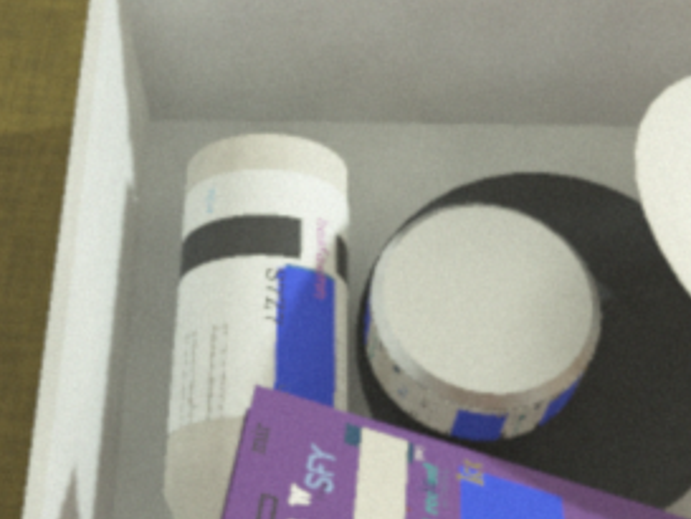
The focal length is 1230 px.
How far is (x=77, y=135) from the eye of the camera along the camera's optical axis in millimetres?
399

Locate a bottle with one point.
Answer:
(251,307)

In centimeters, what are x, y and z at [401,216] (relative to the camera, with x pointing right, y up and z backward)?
(2.4, 1.8, -52.0)

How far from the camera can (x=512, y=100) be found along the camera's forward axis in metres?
0.521

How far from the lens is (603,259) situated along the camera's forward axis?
0.505 metres

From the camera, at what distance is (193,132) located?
53.5 cm

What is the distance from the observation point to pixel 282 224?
44.8 cm

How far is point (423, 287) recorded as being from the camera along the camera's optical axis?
0.449 meters

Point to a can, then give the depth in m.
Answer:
(482, 320), 0.444 m

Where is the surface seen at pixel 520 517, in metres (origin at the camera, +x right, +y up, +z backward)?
(0.051, -0.075, -0.367)

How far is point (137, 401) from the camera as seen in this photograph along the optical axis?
1.591 ft

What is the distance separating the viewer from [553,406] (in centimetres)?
44.7
